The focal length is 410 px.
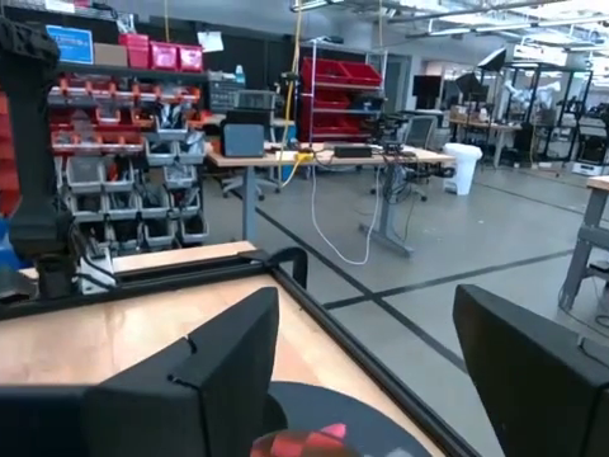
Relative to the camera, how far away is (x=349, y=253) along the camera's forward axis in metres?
2.975

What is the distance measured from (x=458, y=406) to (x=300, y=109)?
3.763 meters

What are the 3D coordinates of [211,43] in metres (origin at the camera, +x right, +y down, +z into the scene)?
(-0.989, -1.968, 4.426)

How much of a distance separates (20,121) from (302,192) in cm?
386.3

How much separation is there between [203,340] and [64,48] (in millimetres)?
2177

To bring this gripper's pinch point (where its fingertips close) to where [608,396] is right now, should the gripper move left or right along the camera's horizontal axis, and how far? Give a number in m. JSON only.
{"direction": "right", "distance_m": 0.025}

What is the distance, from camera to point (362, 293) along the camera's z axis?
2411mm

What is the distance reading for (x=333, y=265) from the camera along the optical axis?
2.753 m

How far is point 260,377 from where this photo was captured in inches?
3.48

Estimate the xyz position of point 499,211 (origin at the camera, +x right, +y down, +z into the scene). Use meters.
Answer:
(2.014, -0.176, 4.138)

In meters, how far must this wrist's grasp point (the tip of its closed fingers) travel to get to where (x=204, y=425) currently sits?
0.058

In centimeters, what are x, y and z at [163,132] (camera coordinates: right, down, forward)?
(-70.1, -47.7, 208.0)

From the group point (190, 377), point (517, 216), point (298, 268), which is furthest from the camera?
point (517, 216)

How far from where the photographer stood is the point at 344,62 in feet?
15.468

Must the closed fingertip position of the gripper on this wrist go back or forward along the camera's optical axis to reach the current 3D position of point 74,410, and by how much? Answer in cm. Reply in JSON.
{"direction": "back", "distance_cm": 7.2}

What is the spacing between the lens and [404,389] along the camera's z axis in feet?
1.681

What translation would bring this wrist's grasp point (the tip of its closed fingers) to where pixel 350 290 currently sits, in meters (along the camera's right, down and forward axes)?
(0.264, 0.350, 2.346)

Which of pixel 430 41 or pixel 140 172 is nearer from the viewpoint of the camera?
pixel 140 172

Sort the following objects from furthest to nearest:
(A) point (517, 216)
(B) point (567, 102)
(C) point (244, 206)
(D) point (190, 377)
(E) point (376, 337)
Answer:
1. (B) point (567, 102)
2. (A) point (517, 216)
3. (C) point (244, 206)
4. (E) point (376, 337)
5. (D) point (190, 377)

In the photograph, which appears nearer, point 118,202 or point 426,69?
point 118,202

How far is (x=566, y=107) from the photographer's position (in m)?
5.030

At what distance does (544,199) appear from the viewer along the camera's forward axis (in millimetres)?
4533

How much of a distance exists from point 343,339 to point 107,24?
7.384ft

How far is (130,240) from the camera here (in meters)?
2.211

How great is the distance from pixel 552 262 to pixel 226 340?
3490 millimetres

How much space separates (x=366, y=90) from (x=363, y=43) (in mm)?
946
